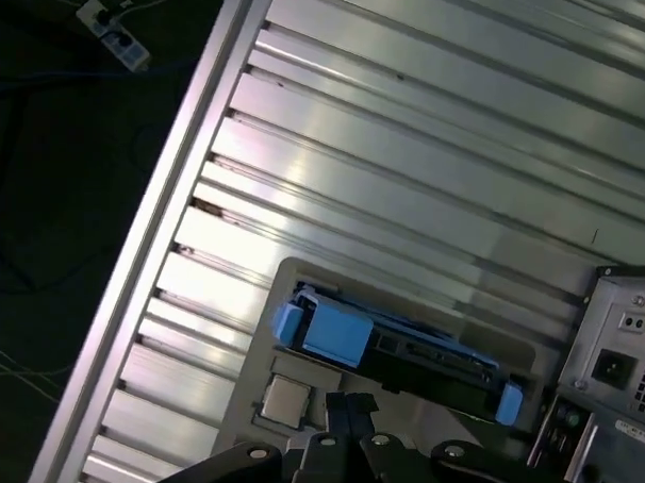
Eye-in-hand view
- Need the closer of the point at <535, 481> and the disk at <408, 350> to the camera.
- The point at <535, 481>
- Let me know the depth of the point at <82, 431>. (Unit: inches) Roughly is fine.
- 13 inches
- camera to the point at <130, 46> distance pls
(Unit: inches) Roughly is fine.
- 46 inches
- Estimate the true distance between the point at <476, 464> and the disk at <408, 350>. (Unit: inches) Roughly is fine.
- 3 inches
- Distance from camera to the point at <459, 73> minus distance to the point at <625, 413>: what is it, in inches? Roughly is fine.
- 3 inches
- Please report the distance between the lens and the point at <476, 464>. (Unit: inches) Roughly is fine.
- 4 inches
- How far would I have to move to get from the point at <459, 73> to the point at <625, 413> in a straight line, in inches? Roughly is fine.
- 11 inches
